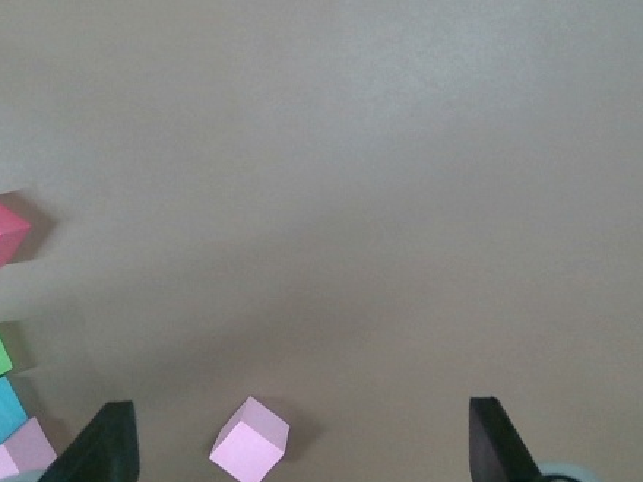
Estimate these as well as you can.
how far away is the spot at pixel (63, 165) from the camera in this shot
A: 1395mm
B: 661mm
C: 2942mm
B
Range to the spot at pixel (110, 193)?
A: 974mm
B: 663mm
B
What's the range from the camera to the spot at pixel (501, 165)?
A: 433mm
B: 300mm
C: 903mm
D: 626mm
D
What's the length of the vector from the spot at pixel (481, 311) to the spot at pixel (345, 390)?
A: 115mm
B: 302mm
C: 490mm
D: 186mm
D
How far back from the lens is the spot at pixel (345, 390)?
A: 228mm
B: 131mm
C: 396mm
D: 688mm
D
